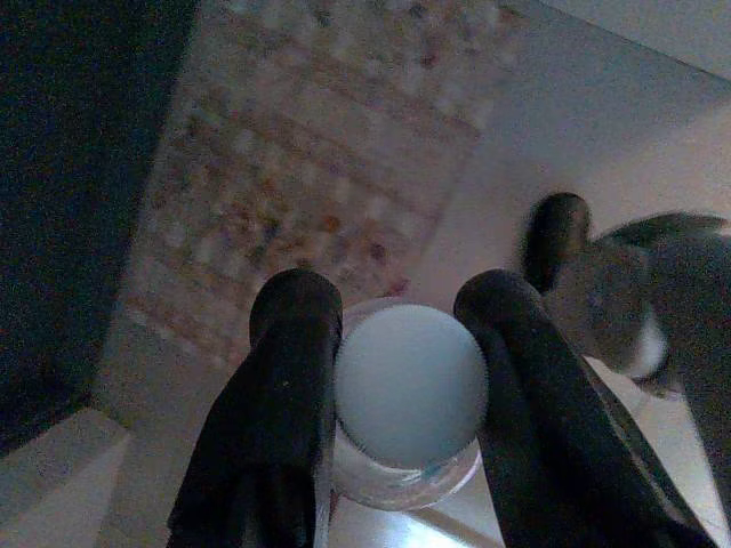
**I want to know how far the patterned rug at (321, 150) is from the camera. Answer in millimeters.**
~634 millimeters

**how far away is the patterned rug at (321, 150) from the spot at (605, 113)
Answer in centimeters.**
~36.3 centimeters

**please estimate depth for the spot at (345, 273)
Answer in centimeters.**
~66.7 centimeters

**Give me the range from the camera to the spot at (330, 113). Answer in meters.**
~0.620 meters

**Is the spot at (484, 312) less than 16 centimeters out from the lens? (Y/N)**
Y

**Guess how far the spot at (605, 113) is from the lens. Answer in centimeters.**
~55.7 centimeters

